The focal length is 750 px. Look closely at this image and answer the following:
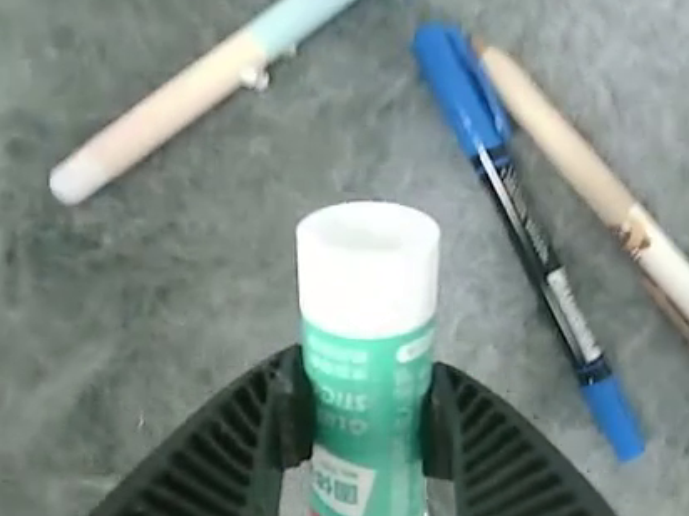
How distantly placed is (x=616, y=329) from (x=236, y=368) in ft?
0.384

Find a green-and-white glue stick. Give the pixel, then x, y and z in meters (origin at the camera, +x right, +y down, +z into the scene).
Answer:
(363, 411), at (0.003, 0.024, 0.119)

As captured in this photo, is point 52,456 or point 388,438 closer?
point 388,438

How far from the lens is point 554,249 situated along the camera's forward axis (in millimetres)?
225

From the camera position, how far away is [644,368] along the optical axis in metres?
0.224

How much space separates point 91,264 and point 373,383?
148 mm

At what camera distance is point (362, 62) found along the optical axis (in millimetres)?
235

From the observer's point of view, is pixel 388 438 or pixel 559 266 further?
pixel 559 266

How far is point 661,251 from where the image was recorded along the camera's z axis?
219mm

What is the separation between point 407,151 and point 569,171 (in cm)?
5.0

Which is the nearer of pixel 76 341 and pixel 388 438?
pixel 388 438

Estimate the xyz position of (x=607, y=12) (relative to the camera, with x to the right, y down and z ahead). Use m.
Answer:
(0.082, -0.077, 0.231)

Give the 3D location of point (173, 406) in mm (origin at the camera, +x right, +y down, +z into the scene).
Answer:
(-52, 45, 235)

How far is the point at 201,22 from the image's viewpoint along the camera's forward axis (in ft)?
0.791

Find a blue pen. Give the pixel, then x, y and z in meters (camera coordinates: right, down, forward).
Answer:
[525, 234], at (0.055, -0.007, 0.224)

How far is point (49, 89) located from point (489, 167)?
0.138m

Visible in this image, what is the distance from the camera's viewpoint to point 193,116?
9.11 inches

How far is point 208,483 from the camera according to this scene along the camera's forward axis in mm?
101

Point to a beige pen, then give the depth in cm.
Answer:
[626, 227], 22.1 cm

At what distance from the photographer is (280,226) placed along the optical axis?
0.770ft
